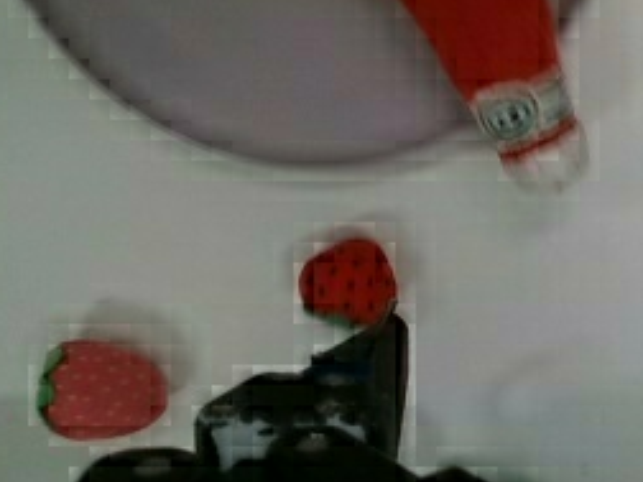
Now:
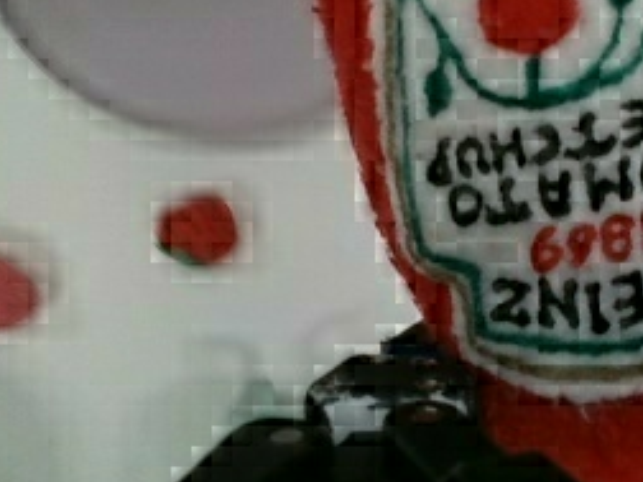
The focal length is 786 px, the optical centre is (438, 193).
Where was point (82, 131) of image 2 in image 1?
out of view
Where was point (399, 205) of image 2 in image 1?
moved
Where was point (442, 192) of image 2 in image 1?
moved
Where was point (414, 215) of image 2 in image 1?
moved
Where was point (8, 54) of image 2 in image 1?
out of view
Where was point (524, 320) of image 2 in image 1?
moved
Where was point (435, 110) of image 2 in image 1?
moved
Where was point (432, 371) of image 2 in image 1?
on the gripper
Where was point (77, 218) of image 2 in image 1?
out of view
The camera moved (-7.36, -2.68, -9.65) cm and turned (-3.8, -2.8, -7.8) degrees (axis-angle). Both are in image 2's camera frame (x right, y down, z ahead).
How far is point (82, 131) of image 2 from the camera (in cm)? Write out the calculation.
Same point in image 1: out of view, so can't triangulate
Depth by eye ≈ 44.1 cm
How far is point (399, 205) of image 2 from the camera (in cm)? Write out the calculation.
Same point in image 1: it moved, so can't triangulate
Depth by eye ≈ 14.5 cm
